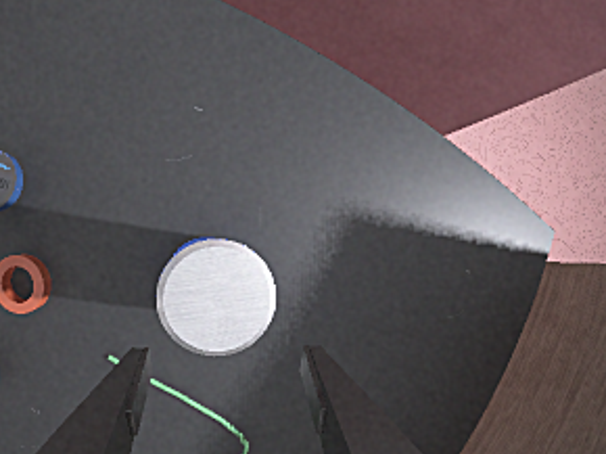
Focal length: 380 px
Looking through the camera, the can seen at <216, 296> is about 19.8 centimeters away.
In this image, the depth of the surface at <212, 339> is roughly 19.7 centimeters.
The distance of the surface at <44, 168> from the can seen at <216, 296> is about 21.0 centimeters.
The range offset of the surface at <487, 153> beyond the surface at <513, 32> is 104.5 centimeters.
